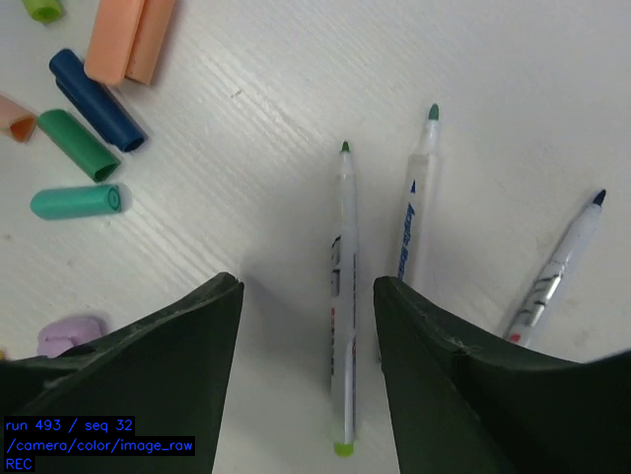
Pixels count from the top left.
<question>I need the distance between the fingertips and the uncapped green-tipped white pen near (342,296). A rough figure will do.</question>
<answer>23 millimetres.</answer>
